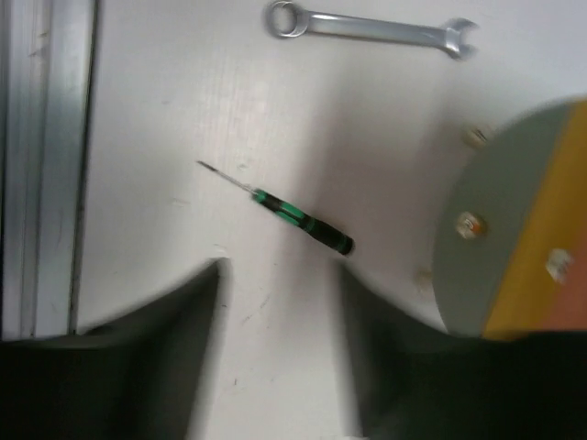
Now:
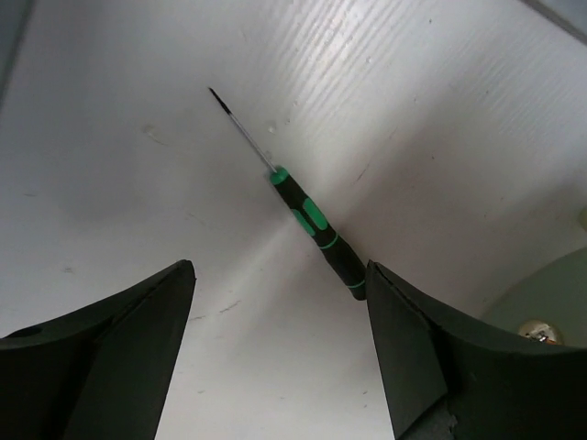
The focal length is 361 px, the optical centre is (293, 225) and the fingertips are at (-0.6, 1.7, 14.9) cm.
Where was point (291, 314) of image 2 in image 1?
[309, 287]
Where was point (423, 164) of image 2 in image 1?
[344, 152]
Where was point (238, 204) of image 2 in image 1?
[241, 224]
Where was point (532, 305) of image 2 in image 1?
[459, 204]
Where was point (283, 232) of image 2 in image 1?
[278, 231]
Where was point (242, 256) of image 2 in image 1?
[258, 259]
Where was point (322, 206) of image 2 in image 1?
[295, 203]
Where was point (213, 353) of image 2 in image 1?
[268, 343]
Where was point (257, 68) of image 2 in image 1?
[220, 138]
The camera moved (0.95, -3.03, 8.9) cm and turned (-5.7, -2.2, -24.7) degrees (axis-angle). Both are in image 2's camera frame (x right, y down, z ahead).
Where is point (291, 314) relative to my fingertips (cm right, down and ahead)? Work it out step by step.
In image 1: (309, 287)
Lens distortion: small
Corrected for the turn = (309, 287) rotated by (5.7, 2.2, 24.7) degrees = (303, 256)
Shift in y = 256 - 314 = -58 px
Pixels from centre = 256 - 225 = 31 px
Depth = (focal length * move down - pixels from centre * move ahead) / shift = (361 * (-3.03) - 31 * 8.9) / (-58) = (-1093.83 - 275.9) / (-58) = -1369.73 / (-58) = 23.6 cm
Right of the camera = (x - centre x) * depth / focal length = (291 - 293) * 23.6 / 361 = -0.1 cm
Down from the camera = (y - centre y) * depth / focal length = (314 - 225) * 23.6 / 361 = 5.8 cm
From the fingertips = (right, down, depth) - fingertips = (-0.1, 5.8, 23.6) - (-0.6, 1.7, 14.9) = (0.5, 4.1, 8.7) cm
If I closed now, would that point be between the fingertips? no
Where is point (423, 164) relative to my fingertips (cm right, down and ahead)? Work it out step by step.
In image 1: (344, 152)
Lens distortion: small
Corrected for the turn = (344, 152) rotated by (5.7, 2.2, 24.7) degrees = (394, 146)
Shift in x = 394 - 423 = -29 px
Pixels from centre = 394 - 293 = 101 px
Depth = (focal length * move right - pixels from centre * move ahead) / shift = (361 * 0.95 - 101 * 8.9) / (-29) = (342.95 - 898.9) / (-29) = -555.95 / (-29) = 19.2 cm
Right of the camera = (x - centre x) * depth / focal length = (423 - 293) * 19.2 / 361 = 6.9 cm
Down from the camera = (y - centre y) * depth / focal length = (164 - 225) * 19.2 / 361 = -3.2 cm
From the fingertips = (right, down, depth) - fingertips = (6.9, -3.2, 19.2) - (-0.6, 1.7, 14.9) = (7.5, -4.9, 4.3) cm
If I closed now, would that point be between the fingertips? no
